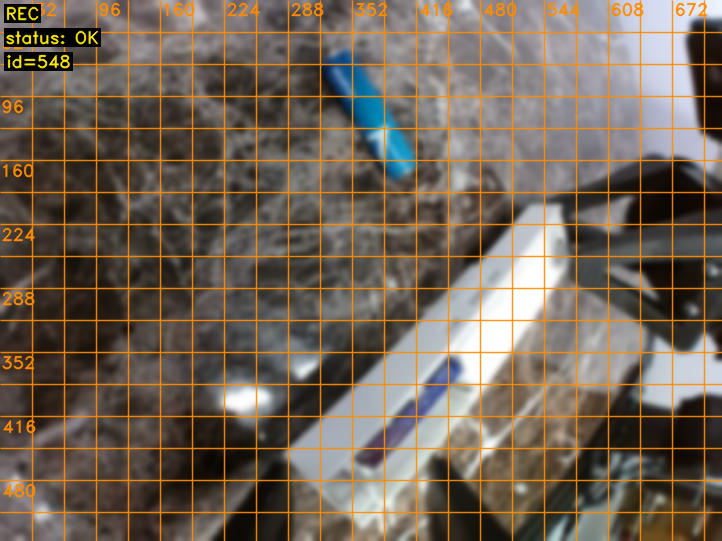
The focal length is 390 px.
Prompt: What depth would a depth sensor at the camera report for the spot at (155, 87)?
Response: 7.8 cm

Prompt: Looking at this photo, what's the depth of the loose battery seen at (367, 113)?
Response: 10.6 cm

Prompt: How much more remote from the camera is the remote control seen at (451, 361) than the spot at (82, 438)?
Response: 4.4 cm

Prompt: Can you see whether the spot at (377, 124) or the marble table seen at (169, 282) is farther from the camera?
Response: the spot at (377, 124)

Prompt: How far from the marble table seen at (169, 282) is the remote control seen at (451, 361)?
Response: 8.5 cm

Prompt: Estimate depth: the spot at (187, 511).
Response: 8.9 cm

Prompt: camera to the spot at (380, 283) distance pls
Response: 12.5 cm

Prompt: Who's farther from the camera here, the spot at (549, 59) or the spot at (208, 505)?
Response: the spot at (549, 59)

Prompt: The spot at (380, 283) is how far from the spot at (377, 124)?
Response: 5.0 cm

